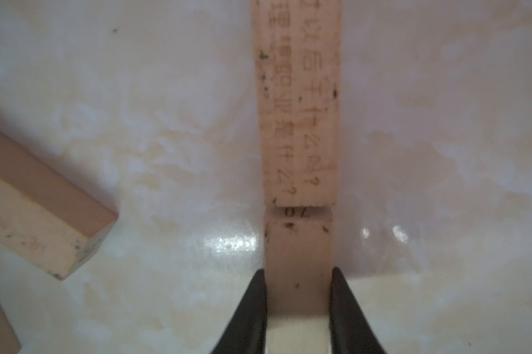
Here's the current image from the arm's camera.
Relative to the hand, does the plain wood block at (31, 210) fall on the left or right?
The answer is left.
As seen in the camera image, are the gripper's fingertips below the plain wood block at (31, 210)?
Yes.
